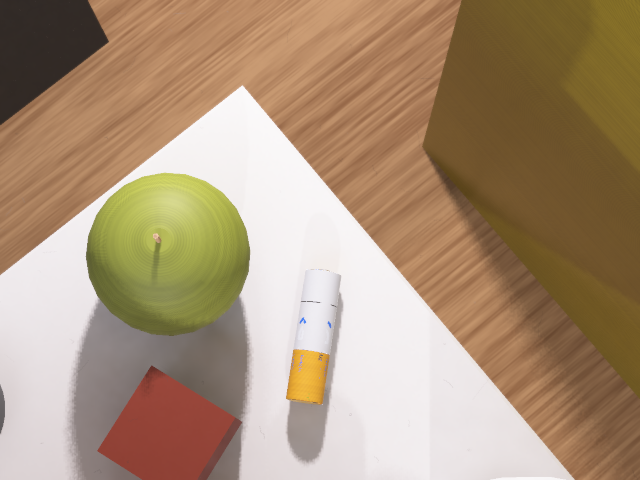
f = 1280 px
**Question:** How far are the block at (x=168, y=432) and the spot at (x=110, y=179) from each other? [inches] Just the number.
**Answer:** 28.4

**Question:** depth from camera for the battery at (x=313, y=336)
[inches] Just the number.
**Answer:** 24.5

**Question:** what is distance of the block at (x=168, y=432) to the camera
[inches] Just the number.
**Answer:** 23.1

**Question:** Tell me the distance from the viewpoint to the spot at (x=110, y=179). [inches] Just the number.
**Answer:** 50.3

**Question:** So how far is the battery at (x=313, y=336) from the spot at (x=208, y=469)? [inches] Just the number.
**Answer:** 3.2

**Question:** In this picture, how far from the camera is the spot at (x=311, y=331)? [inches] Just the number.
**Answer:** 24.6

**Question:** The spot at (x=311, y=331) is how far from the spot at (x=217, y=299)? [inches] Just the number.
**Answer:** 2.2

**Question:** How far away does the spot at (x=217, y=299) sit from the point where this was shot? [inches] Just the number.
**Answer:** 23.3

